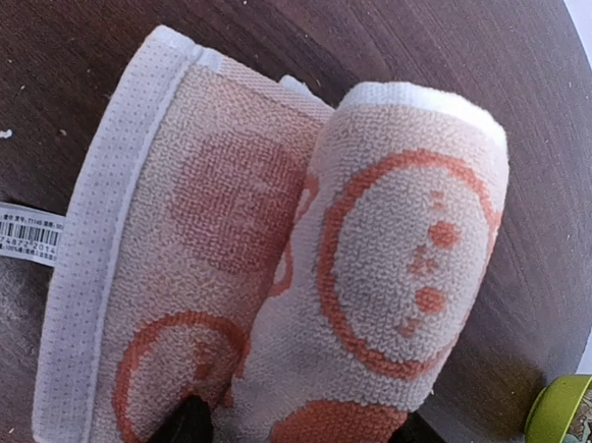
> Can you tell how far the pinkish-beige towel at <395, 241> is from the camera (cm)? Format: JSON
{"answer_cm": 6.9}
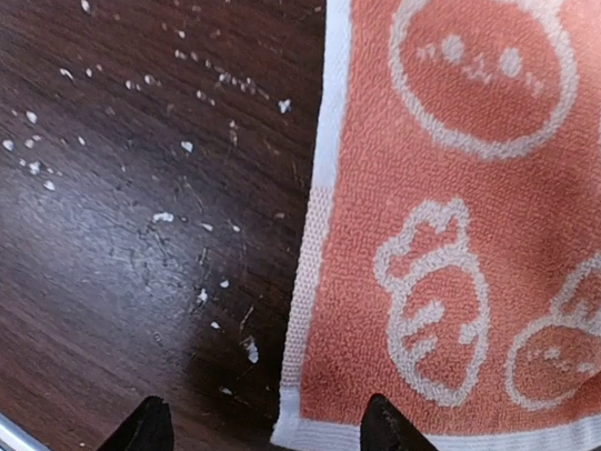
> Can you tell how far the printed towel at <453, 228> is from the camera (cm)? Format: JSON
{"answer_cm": 9.7}
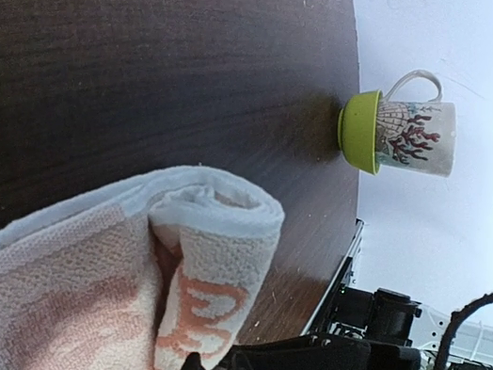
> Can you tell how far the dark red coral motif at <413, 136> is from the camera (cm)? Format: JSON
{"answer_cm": 30.4}
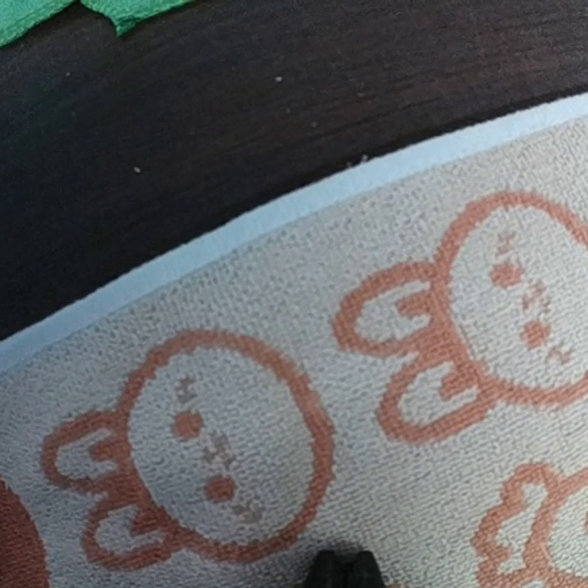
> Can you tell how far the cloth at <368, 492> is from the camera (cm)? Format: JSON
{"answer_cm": 9.0}
